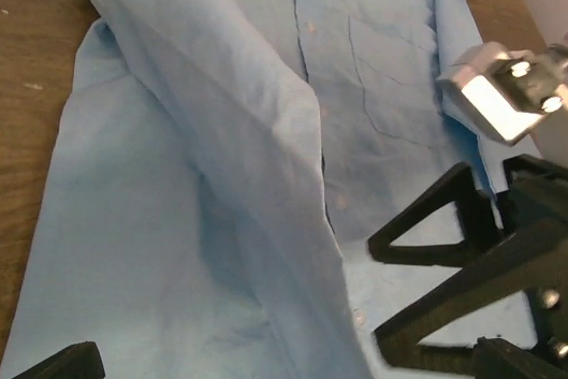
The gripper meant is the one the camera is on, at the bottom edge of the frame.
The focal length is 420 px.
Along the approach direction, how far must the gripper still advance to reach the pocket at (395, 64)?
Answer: 39.5 cm or so.
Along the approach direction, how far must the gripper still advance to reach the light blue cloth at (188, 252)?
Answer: 15.7 cm or so.
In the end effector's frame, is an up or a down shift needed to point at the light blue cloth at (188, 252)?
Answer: It's down.
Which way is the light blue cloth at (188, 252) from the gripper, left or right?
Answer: Left, I think.
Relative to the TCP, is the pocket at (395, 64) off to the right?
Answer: Yes
